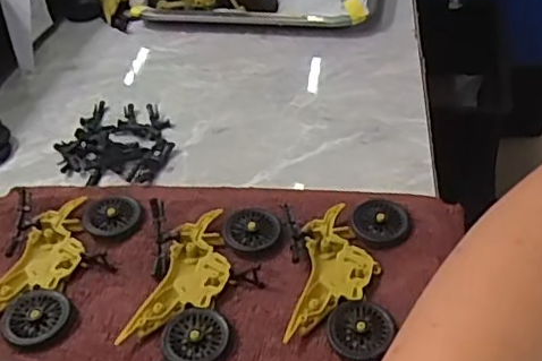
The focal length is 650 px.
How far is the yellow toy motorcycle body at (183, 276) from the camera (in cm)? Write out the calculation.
Edge pixels: (216, 209), (145, 337)
Real span ≈ 9.0 cm
Span in pixels = sqrt((216 - 145)^2 + (337 - 209)^2) = 146 px
Distance = focal length * real span / span in pixels = 650 * 9.0 / 146 = 40.1 cm
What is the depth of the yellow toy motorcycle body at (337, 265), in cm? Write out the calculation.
Edge pixels: (283, 336), (381, 271)
Real span ≈ 7.2 cm
Span in pixels = sqrt((381 - 283)^2 + (336 - 271)^2) = 118 px
Distance = focal length * real span / span in pixels = 650 * 7.2 / 118 = 39.7 cm
